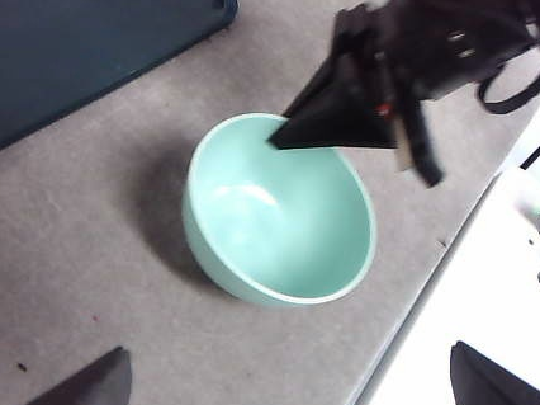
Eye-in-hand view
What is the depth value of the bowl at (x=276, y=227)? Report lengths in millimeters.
It's about 394 mm away.

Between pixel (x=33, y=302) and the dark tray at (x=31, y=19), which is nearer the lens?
Looks like pixel (x=33, y=302).

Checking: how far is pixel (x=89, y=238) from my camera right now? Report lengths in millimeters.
I'd say 342 mm.

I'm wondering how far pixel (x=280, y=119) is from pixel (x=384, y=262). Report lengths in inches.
I get 5.5 in.

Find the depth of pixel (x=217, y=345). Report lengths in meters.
Around 0.344 m.

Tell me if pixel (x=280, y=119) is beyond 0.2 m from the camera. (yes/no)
yes

